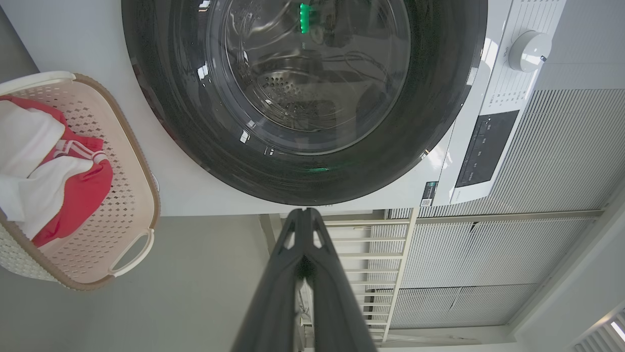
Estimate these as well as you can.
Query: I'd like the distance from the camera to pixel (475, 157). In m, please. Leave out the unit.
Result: 0.464
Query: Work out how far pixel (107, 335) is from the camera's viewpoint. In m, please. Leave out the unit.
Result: 0.492
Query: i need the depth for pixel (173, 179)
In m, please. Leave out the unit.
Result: 0.501
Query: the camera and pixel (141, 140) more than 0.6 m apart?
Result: No
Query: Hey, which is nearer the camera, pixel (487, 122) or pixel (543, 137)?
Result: pixel (487, 122)
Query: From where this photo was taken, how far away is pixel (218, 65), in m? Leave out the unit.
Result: 0.404
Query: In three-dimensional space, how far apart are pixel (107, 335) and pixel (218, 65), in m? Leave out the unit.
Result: 0.607
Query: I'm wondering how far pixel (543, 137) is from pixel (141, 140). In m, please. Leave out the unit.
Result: 1.951
